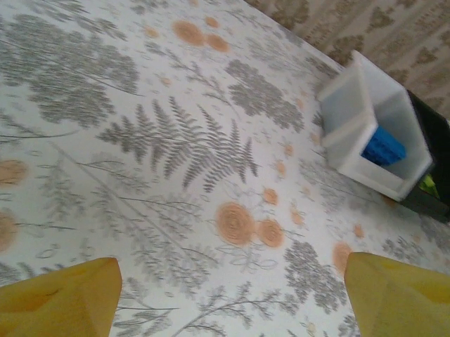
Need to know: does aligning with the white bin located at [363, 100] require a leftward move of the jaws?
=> no
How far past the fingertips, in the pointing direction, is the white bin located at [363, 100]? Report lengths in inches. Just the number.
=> 10.7
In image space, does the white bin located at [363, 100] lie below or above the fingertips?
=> above
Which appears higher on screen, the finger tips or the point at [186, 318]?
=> the finger tips
